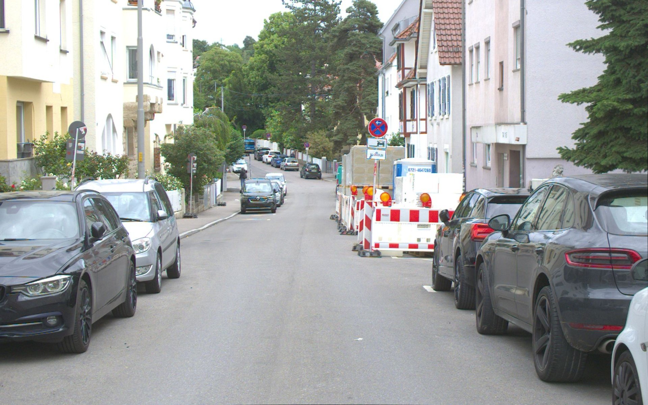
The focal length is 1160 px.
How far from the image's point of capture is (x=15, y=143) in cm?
2979

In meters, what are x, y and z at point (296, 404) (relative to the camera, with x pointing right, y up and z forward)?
(-0.18, -1.41, 7.94)

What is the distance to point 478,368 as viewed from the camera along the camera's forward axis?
31.6 ft

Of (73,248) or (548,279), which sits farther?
(73,248)

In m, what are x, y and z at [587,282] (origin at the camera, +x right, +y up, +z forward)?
(1.91, -0.60, 8.34)

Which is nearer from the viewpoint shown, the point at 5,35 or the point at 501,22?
the point at 5,35

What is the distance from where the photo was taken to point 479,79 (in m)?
41.5

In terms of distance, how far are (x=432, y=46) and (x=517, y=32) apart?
22.1 metres

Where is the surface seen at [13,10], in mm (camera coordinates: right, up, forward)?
(-8825, 5342, 33099)

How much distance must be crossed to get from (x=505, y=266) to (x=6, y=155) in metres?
21.3

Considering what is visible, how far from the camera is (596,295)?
27.1 feet

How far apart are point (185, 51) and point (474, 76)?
76.2 ft

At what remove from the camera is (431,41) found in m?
55.0

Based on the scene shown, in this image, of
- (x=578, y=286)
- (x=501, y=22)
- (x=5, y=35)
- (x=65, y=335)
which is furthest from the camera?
(x=501, y=22)

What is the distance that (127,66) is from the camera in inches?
1822

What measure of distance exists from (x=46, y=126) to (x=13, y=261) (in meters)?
23.5

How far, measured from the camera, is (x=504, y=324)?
11.4 m

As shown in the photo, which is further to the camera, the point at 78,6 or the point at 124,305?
the point at 78,6

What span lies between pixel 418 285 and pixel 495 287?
6.39 m

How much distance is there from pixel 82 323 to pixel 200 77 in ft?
189

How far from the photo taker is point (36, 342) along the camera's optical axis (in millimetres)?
9634

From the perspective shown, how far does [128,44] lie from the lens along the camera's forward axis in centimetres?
4645

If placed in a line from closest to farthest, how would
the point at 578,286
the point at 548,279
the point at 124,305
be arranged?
the point at 578,286
the point at 548,279
the point at 124,305
